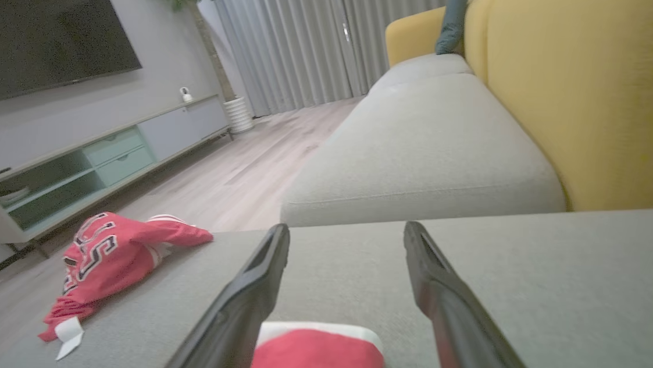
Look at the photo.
The camera is separated from pixel <272, 25> by 3.69 meters.
Pixel <350, 91> is at a depth of 3.78 meters.
By my estimate, pixel <380, 299> is 0.26 meters from the camera.
The distance separating pixel <380, 299> and pixel <272, 25> is roughly 4.05 meters.
Pixel <559, 56> lies at roughly 0.50 meters from the camera.
